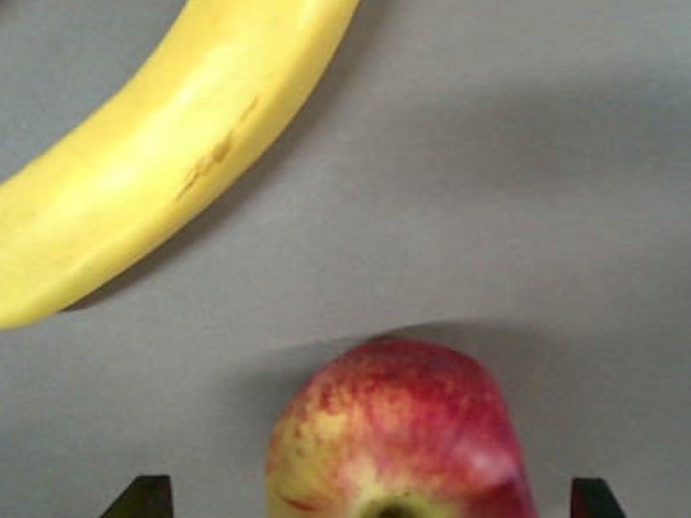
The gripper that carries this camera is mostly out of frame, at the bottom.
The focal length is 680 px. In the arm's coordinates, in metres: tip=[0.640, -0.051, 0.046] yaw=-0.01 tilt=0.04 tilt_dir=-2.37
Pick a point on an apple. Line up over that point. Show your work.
Apple: at (402, 492)
Where the gripper would land: (371, 515)
Offset right in the image ≈ 0.008 m
Offset up in the image ≈ 0.012 m
Image right, in the arm's axes = (cos(yaw), sin(yaw)) = (cos(-0.01), sin(-0.01)) = (1.000, -0.010)
Image up, in the arm's axes = (-sin(yaw), cos(yaw)) = (0.010, 1.000)
Move = offset right × image right + offset up × image up = 0.008 × (1.000, -0.010) + 0.012 × (0.010, 1.000) = (0.008, 0.012) m
Target = tip + move = (0.640, -0.051) + (0.008, 0.012) = (0.648, -0.039) m
Distance to move = √(0.008² + 0.012²) = 0.014 m
Already lined up (within 0.02 m)? 0.014 < 0.02, so yes
